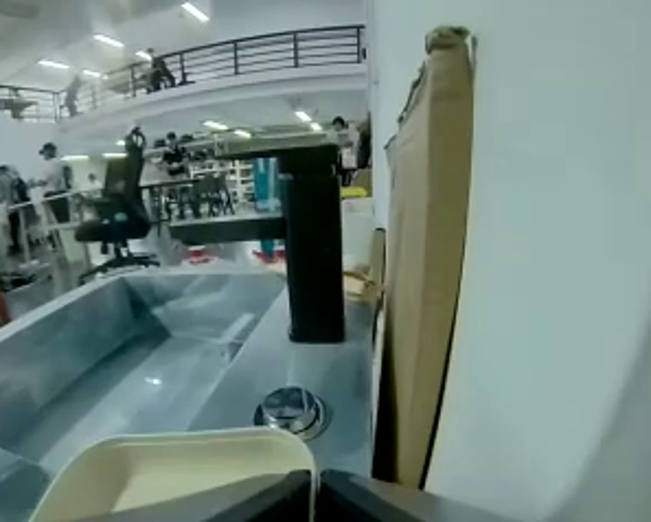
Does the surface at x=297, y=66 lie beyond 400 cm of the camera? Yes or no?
Yes.
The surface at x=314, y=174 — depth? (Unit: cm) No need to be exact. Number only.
24
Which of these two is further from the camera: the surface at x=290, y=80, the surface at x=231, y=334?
surface at x=290, y=80
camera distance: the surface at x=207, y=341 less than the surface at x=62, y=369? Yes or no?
No.
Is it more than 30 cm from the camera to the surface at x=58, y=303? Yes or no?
Yes.
